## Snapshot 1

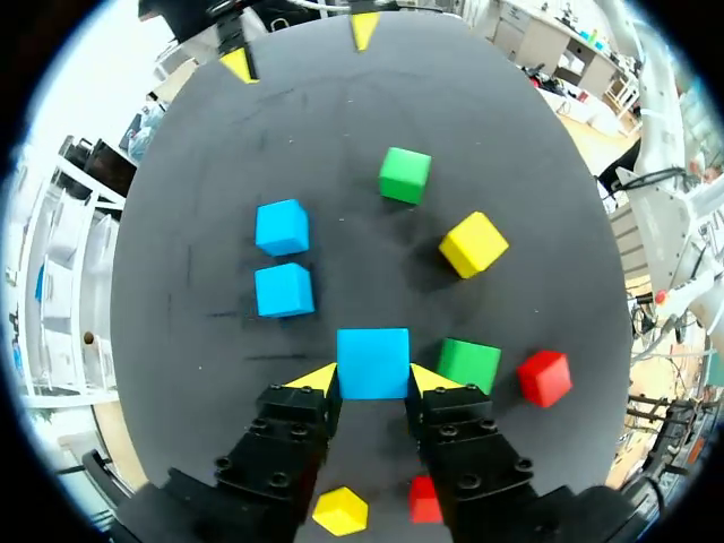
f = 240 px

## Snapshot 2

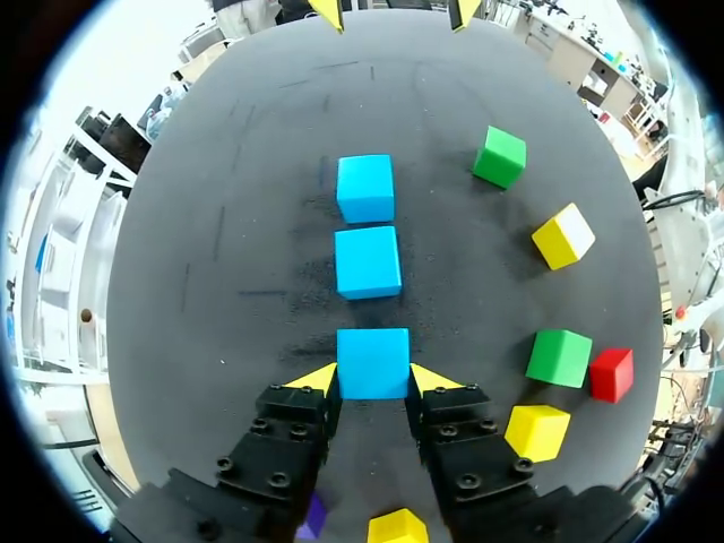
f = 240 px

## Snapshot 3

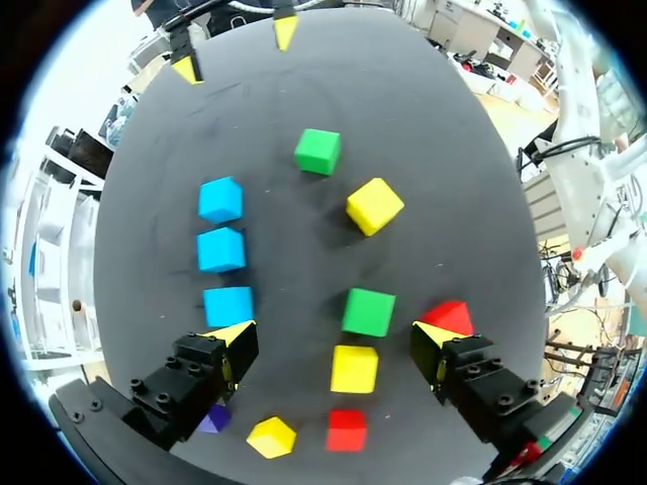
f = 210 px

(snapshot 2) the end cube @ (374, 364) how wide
1.2 inches
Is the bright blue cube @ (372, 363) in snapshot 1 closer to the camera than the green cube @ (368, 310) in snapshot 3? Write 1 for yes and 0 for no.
1
